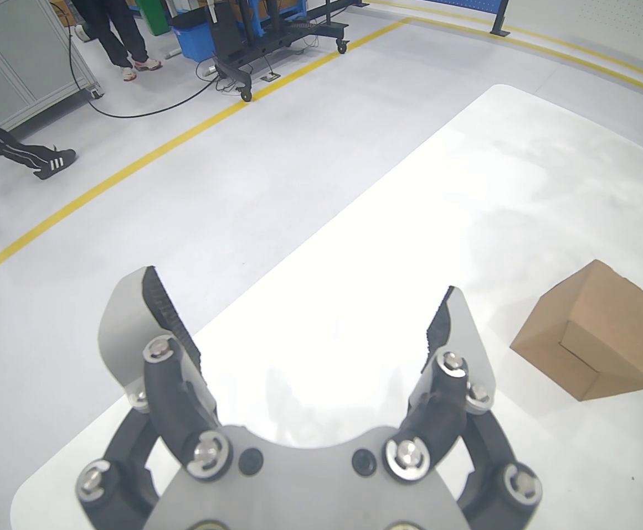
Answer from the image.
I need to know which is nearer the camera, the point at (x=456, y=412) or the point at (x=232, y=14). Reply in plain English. The closer one is the point at (x=456, y=412).
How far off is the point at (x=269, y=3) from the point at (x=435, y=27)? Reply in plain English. It comes to 1.52m.
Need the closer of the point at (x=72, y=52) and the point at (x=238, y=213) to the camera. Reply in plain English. The nearer one is the point at (x=238, y=213).
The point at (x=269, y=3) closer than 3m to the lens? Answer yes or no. yes
